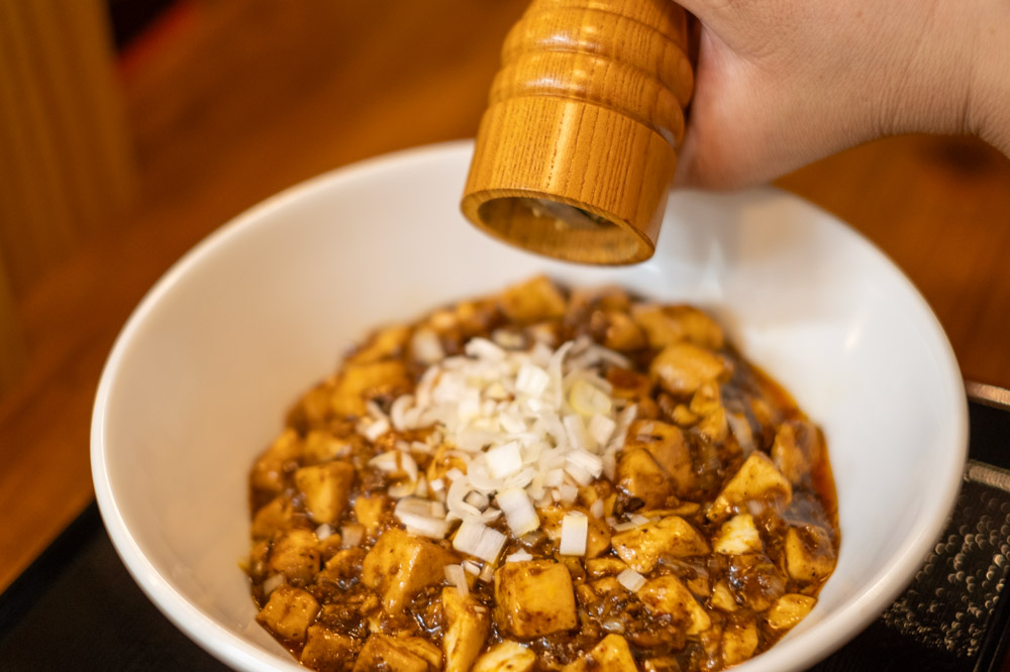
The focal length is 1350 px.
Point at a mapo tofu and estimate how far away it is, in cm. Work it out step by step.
Location: (543, 495)
Edge pixels: (253, 512), (830, 479)
Size in pixels = sqrt((830 - 253)^2 + (512 - 479)^2) = 578 px
Actual size ≈ 13.9 cm
Distance from the camera = focal length * actual size / size in pixels = 1350 * 13.9 / 578 = 32.5 cm
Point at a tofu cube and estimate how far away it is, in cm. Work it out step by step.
Location: (659, 543)
Edge pixels: (614, 549), (703, 537)
Size in pixels = sqrt((703 - 614)^2 + (549 - 537)^2) = 90 px
Actual size ≈ 2.0 cm
Distance from the camera = focal length * actual size / size in pixels = 1350 * 2.0 / 90 = 30.0 cm
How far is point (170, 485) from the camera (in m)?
0.319
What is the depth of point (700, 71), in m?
0.322
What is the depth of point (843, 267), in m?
0.346
